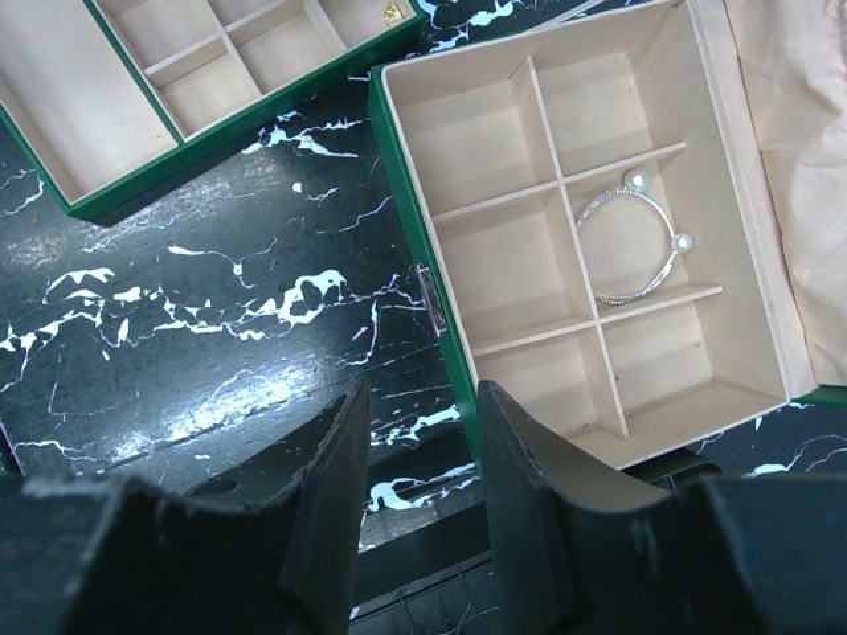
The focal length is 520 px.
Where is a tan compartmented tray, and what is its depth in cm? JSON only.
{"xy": [522, 126], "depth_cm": 30.8}
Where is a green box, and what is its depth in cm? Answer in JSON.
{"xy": [127, 93], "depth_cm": 27.7}
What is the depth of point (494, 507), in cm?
10.9
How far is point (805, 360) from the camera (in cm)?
28.3
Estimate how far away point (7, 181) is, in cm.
27.5
